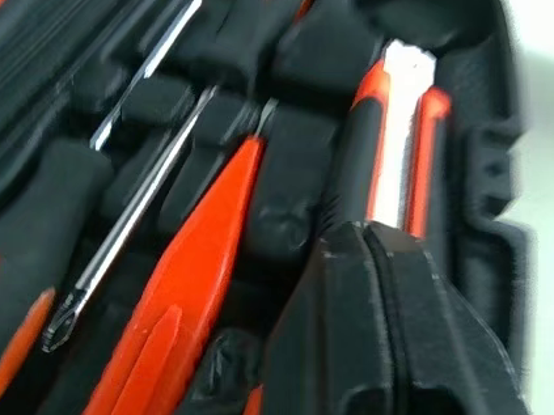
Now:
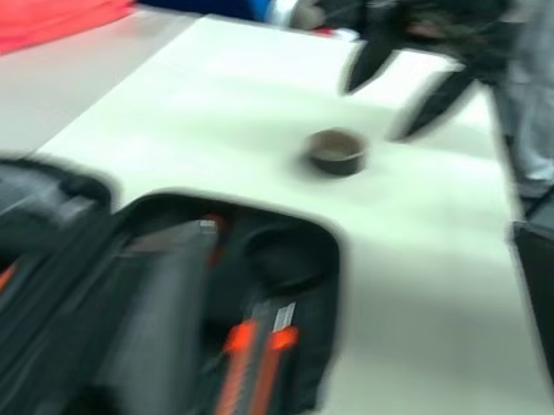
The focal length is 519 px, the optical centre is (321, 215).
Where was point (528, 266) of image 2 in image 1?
on the gripper
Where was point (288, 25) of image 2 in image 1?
out of view
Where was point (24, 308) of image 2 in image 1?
[30, 42]
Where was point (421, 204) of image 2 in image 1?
out of view
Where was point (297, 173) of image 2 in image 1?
out of view
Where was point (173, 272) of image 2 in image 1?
on the gripper
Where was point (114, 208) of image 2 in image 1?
out of view
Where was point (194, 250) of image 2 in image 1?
on the gripper
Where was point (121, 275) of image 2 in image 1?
on the gripper
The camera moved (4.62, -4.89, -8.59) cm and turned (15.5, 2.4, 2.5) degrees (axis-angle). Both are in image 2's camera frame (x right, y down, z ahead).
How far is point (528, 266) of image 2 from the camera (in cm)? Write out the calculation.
Match in image 1: it moves with the camera, so can't triangulate
Estimated depth ≈ 10.0 cm
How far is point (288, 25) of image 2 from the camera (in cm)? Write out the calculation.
Match in image 1: out of view, so can't triangulate
Estimated depth ≈ 84.2 cm
